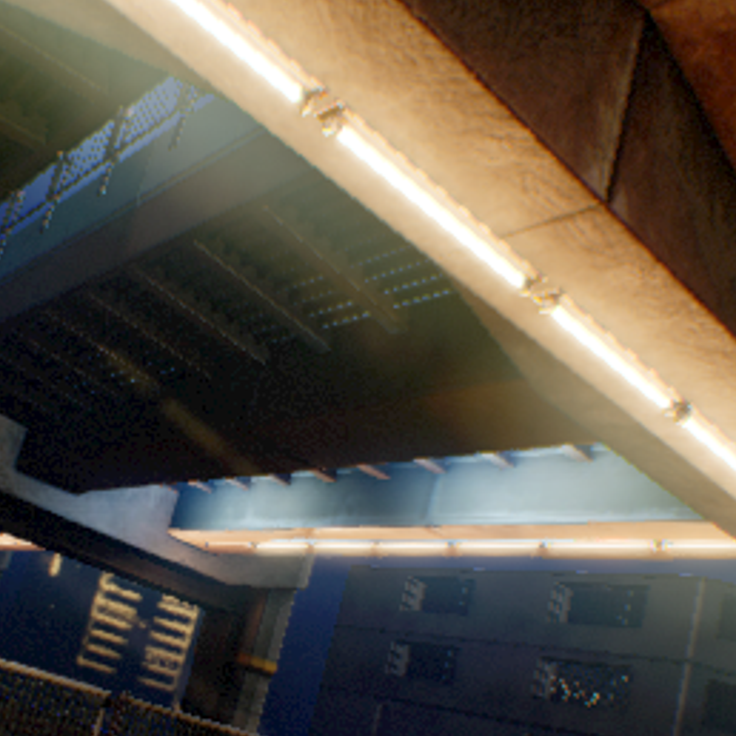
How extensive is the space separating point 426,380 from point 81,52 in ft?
21.4

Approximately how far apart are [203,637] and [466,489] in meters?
15.1

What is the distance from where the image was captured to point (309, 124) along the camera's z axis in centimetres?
673

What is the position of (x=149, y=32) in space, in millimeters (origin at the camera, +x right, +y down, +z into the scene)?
(-1450, -2083, 6211)

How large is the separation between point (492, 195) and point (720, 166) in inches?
86.6

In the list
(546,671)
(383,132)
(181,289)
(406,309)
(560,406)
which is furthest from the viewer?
(546,671)

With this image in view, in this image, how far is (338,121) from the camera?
6.52 metres

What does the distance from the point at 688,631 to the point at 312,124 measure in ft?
97.3

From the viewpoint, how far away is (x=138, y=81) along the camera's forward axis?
37.4 ft

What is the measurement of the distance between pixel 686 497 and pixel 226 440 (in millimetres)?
8592

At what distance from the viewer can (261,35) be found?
605cm

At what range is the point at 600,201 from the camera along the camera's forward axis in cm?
693

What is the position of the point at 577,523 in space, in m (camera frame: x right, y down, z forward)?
(3.83, 3.08, 17.97)

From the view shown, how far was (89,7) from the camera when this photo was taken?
7229 millimetres

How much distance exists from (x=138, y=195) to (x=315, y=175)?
16.6ft

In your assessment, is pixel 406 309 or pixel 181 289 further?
pixel 181 289

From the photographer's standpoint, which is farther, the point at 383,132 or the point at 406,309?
the point at 406,309

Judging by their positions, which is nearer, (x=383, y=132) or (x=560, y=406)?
(x=383, y=132)

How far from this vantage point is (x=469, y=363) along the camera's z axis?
13876 millimetres

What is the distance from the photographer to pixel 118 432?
2075 cm

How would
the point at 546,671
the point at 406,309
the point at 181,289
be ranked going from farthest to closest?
the point at 546,671, the point at 181,289, the point at 406,309

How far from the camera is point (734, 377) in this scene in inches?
343

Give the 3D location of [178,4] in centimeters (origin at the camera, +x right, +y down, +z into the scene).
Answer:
(-117, -208, 577)
